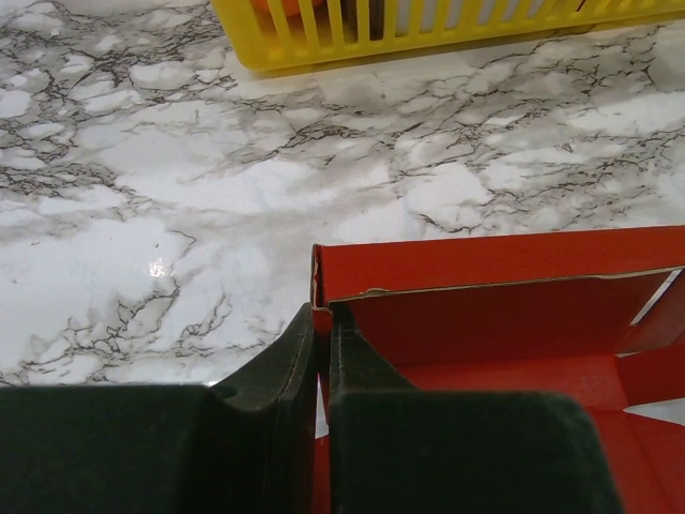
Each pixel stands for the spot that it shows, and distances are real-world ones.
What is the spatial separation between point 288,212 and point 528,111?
0.15 m

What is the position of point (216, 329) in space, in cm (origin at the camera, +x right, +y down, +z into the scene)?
(-6.1, 3.2, 19.9)

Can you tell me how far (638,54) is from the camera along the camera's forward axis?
0.833 feet

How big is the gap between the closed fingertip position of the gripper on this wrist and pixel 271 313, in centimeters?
6.0

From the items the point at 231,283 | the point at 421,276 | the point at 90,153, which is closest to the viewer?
the point at 421,276

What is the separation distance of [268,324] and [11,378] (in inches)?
4.79

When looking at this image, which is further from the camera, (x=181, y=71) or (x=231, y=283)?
(x=181, y=71)

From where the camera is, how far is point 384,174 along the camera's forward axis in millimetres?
228

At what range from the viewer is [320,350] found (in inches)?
4.00

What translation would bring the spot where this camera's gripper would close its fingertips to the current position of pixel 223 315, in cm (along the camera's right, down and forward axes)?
(-5.2, 0.7, 5.2)

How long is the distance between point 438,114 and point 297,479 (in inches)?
8.69

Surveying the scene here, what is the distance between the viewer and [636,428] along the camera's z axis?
0.535ft

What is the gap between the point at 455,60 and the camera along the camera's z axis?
255 mm

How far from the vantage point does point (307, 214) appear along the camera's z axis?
0.721 feet

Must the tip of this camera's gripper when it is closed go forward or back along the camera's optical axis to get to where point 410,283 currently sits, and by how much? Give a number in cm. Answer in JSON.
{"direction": "back", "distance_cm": 2.5}

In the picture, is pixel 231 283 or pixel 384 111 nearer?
pixel 231 283

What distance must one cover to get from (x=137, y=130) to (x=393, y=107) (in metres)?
0.15

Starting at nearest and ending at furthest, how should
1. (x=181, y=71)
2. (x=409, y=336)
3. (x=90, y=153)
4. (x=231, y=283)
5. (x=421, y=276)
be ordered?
(x=421, y=276) → (x=409, y=336) → (x=231, y=283) → (x=90, y=153) → (x=181, y=71)

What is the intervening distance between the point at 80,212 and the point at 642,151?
1.013 ft

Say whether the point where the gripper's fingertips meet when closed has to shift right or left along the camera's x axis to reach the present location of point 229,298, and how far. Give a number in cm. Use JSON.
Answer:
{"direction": "left", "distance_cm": 5.0}

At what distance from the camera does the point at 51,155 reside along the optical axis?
23.8 centimetres

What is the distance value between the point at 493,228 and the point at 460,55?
0.12 meters

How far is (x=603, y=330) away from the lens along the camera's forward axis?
0.16 meters

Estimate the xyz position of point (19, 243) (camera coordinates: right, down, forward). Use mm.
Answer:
(-172, -10, 218)

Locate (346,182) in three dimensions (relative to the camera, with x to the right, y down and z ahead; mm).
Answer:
(0, -43, 226)

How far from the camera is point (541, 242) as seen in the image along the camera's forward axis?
0.433 feet
